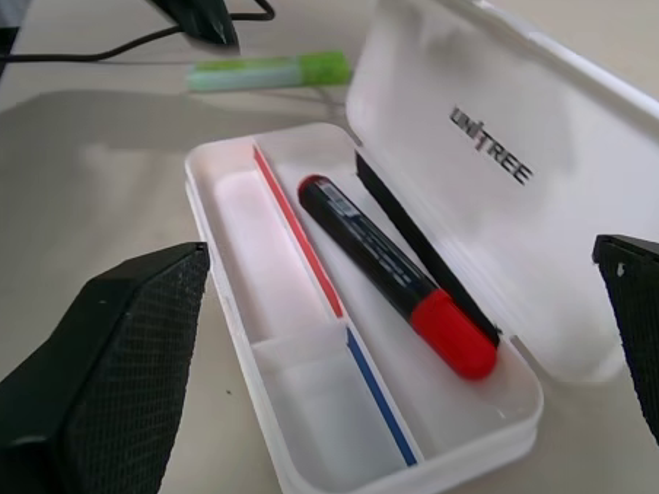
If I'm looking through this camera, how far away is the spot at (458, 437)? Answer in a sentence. The depth at the spot at (458, 437) is 0.18 meters.
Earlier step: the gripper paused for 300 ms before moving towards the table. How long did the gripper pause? It paused for 300 ms.
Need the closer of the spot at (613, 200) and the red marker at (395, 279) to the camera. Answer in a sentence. In the comparison between the spot at (613, 200) and the red marker at (395, 279), the closer to the camera is the spot at (613, 200).
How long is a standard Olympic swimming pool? A standard Olympic swimming pool is 50 metres long.
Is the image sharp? No, it looks somewhat soft and grainy.
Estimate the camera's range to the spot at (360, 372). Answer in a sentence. The camera is separated from the spot at (360, 372) by 0.20 meters.
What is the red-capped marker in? The open white case
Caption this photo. Gripper over an open white pencil case
